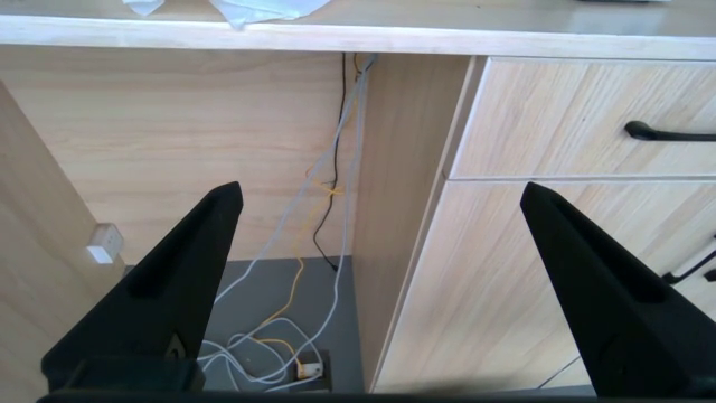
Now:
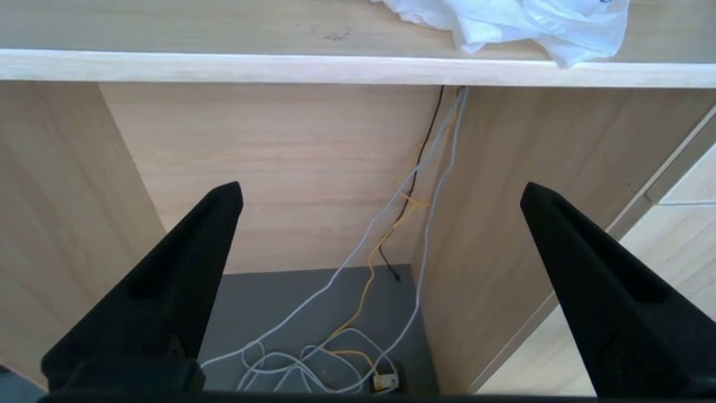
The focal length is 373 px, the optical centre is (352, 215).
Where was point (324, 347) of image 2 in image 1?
[253, 336]
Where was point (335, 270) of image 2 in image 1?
[274, 260]
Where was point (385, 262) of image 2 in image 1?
[320, 253]
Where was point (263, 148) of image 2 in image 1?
[176, 135]
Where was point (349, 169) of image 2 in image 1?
[267, 158]
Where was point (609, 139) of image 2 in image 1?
[424, 116]
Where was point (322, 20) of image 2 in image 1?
out of view
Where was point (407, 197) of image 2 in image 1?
[330, 187]
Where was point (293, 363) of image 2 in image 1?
[218, 351]
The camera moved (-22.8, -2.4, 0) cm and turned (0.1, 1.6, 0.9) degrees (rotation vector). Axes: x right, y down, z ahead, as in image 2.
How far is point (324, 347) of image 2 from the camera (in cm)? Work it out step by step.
In image 1: (253, 336)
Lens distortion: small
Without the rotation = (253, 336) rotated by (-0.1, -1.6, -0.9) degrees = (244, 339)
Parallax in x = 244 - 324 = -80 px
Pixels from centre = 244 - 352 = -108 px
Depth = (focal length × move right - pixels from centre × move ahead) / parallax = (373 × (-22.8) - (-108) × 0) / (-80) = (-8504.4 - 0) / (-80) = -8504.4 / (-80) = 106.3 cm
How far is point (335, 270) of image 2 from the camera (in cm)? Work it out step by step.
In image 1: (274, 260)
Lens distortion: small
Without the rotation = (274, 260) rotated by (-0.1, -1.6, -0.9) degrees = (264, 262)
Parallax in x = 264 - 335 = -71 px
Pixels from centre = 264 - 352 = -88 px
Depth = (focal length × move right - pixels from centre × move ahead) / parallax = (373 × (-22.8) - (-88) × 0) / (-71) = (-8504.4 - 0) / (-71) = -8504.4 / (-71) = 119.8 cm
